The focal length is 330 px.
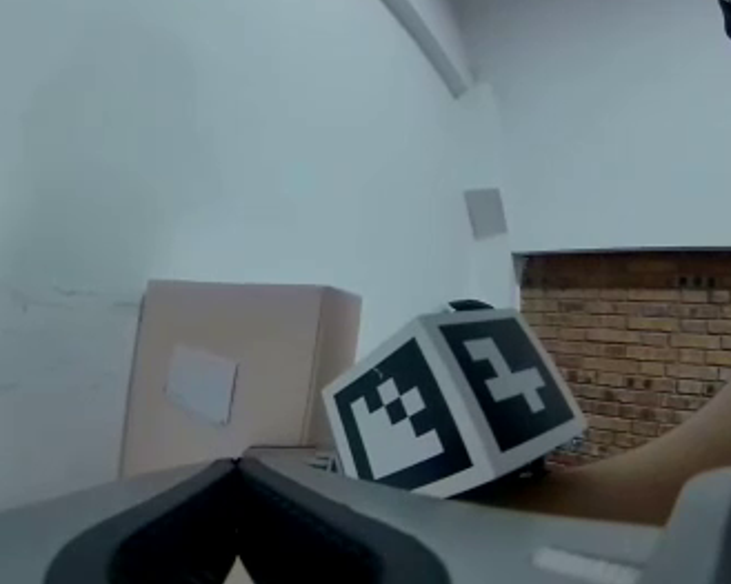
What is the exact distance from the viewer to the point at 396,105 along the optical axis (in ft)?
3.151

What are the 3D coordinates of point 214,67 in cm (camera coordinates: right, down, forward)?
(-20.3, -35.0, 42.1)

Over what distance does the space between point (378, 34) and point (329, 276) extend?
80.2 cm

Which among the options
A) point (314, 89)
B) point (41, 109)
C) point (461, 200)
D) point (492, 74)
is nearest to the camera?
point (41, 109)

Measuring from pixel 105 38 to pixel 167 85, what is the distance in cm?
10.4

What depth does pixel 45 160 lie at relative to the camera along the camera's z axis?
0.751 ft

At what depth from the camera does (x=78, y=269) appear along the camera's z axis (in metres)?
0.266

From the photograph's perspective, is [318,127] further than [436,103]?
No

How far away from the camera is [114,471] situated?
29.1 centimetres

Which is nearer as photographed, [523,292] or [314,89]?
[314,89]

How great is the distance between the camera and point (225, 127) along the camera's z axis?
44.0cm

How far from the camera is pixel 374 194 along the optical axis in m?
0.809

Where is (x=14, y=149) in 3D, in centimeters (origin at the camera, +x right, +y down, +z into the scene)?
(-33.6, -15.6, 19.9)

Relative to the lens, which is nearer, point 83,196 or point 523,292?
point 83,196

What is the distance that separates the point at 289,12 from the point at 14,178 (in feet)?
2.079

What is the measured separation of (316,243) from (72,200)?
0.421 meters

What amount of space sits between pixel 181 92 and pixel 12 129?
0.766 feet

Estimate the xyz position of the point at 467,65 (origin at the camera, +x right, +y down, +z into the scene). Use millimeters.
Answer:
(580, -1111, 1594)

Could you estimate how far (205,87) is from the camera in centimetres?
40.8

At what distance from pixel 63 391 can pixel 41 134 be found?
0.955 feet

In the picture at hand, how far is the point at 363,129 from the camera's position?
781mm

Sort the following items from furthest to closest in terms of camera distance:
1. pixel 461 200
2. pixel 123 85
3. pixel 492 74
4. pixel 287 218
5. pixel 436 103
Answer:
pixel 492 74, pixel 461 200, pixel 436 103, pixel 287 218, pixel 123 85

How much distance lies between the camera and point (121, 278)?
1.013 feet
